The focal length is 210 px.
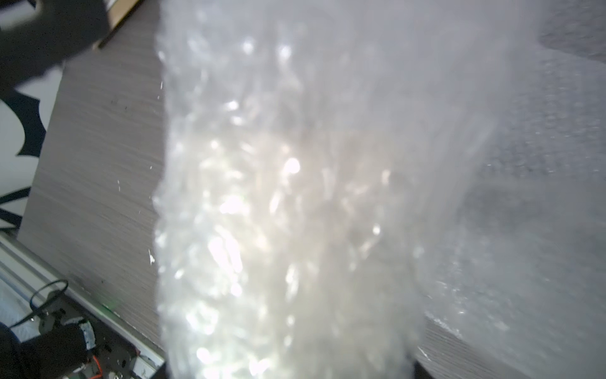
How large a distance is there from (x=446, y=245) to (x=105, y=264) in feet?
1.52

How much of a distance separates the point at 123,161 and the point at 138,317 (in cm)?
22.2

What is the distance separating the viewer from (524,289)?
0.601 ft

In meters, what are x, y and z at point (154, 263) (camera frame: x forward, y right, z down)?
(0.307, -0.199, 0.097)

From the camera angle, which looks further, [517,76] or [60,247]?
[60,247]

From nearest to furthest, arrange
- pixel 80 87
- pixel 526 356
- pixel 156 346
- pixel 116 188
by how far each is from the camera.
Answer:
pixel 526 356
pixel 156 346
pixel 116 188
pixel 80 87

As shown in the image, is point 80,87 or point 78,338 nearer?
point 78,338

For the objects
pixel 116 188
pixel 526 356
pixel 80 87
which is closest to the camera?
pixel 526 356

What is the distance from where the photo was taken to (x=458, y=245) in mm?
199

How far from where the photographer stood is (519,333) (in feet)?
0.60

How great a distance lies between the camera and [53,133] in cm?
39.4

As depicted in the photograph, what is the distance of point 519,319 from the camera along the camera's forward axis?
0.18 meters

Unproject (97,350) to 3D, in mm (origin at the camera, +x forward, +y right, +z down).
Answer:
(322, -297, 226)

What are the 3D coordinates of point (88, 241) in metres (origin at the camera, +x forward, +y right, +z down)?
(0.347, -0.335, 0.077)

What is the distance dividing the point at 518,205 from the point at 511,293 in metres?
0.07

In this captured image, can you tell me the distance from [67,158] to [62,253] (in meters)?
0.15

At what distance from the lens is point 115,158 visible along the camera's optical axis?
34.1 centimetres

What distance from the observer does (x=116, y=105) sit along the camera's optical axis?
34.8 centimetres

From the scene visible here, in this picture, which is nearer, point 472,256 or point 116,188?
point 472,256

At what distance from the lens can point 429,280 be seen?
0.21 meters

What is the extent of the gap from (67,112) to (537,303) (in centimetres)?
68.7

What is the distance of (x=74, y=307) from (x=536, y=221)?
1.977ft

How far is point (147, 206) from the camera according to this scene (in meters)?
0.32
